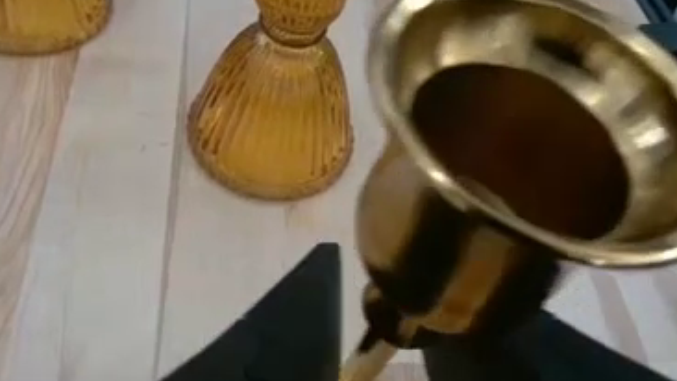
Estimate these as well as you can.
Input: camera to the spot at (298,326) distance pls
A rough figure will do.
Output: ~0.07 m
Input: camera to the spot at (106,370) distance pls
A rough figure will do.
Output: ~0.18 m
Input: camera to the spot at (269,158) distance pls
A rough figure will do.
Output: ~0.22 m
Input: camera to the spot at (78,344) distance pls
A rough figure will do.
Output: ~0.18 m
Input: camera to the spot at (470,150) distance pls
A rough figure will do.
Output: ~0.07 m
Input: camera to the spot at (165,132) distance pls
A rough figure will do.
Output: ~0.23 m
